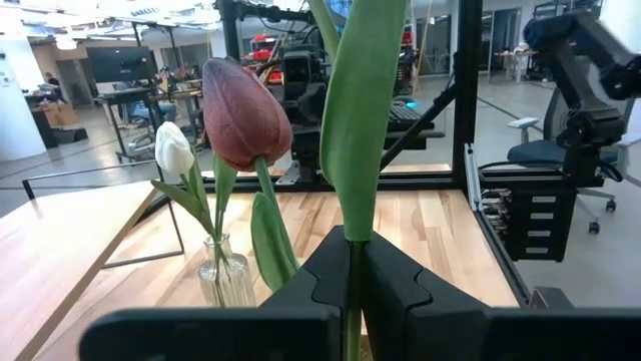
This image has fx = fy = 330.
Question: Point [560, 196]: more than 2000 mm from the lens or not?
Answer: no

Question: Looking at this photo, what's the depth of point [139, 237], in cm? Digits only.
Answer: 66.9

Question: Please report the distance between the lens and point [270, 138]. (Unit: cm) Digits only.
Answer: 12.6

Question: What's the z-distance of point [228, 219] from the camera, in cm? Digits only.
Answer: 73.4

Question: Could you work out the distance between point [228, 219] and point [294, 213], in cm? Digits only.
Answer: 15.0

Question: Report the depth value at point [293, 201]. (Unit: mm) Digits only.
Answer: 804

